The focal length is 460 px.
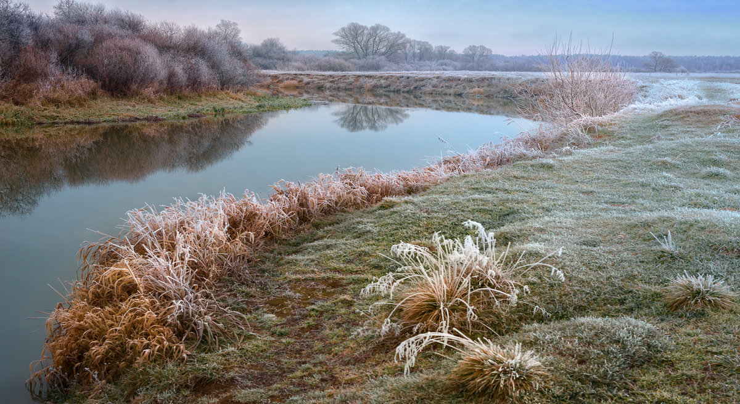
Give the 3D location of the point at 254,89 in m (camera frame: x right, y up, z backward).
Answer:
(-6.22, 6.09, -24.78)

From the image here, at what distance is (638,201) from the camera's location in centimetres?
518

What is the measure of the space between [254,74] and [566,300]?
81.4ft

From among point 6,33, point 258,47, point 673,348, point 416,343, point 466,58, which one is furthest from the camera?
point 466,58

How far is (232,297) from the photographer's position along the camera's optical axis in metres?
4.12

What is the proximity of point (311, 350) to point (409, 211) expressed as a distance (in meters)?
2.74

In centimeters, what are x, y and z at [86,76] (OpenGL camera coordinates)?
(-984, 437, -1587)

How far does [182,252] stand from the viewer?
4.31 metres

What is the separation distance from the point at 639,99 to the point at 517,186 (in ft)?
48.5

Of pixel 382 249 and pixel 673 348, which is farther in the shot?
pixel 382 249

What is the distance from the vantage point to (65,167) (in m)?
9.45

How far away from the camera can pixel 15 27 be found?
50.5ft

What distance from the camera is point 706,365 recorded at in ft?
6.66

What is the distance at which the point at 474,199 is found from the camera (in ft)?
18.9

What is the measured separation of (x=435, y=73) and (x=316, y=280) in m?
34.3

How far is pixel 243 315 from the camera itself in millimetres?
3645

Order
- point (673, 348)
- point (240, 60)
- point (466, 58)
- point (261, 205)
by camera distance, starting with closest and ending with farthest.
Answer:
point (673, 348)
point (261, 205)
point (240, 60)
point (466, 58)

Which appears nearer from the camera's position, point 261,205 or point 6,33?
point 261,205

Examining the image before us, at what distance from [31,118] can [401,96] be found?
2084 centimetres

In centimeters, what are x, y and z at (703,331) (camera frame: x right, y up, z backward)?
(166, -65, -228)

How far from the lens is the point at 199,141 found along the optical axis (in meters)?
12.9

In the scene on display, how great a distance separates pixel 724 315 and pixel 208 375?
118 inches

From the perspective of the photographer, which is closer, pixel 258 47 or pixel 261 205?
pixel 261 205
